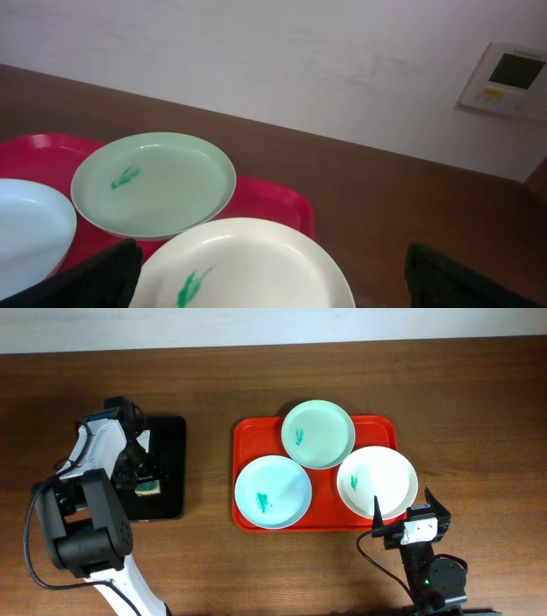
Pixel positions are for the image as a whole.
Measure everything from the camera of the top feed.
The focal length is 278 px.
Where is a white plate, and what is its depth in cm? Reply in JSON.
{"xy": [249, 265], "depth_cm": 27.9}
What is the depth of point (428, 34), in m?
0.519
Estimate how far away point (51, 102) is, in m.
0.509
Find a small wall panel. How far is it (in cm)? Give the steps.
Pixel: (504, 79)
Edge pixels: (501, 114), (517, 45)
Apparent size = √((517 − 501)² + (114 − 45)²) = 71 px
Physical size ≈ 13.4 cm
Distance from the camera = focal length × physical size / apparent size = 278 × 13.4 / 71 = 52.5 cm
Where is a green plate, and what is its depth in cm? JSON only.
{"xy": [154, 184], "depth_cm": 36.2}
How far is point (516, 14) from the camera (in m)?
0.491
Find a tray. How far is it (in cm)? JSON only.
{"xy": [274, 206], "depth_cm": 38.1}
